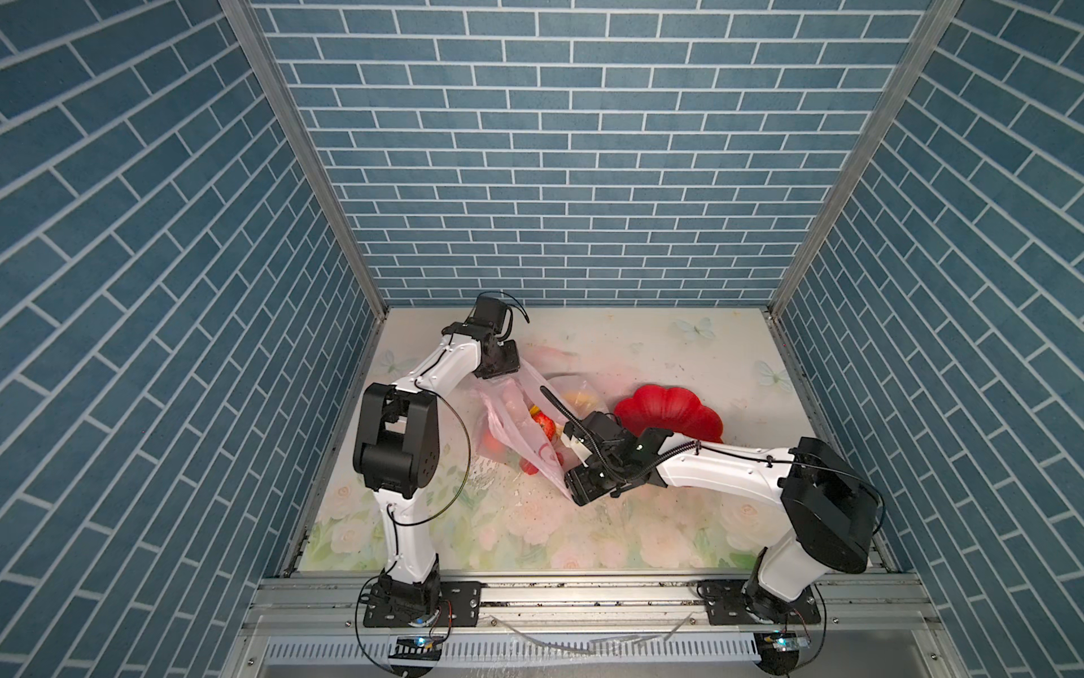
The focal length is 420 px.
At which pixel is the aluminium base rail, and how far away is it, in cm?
(526, 626), 73.8 cm
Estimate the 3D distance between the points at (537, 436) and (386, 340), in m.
0.580
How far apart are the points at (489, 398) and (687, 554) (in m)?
0.494
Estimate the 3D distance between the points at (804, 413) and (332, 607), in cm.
109.9
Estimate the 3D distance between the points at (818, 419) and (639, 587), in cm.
63.7
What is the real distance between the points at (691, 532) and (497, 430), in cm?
44.2
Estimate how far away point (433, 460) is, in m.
0.561
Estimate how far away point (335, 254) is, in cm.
104.8
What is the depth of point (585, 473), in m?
0.758
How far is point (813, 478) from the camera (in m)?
0.517
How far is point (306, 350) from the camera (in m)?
0.920
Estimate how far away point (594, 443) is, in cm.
66.9
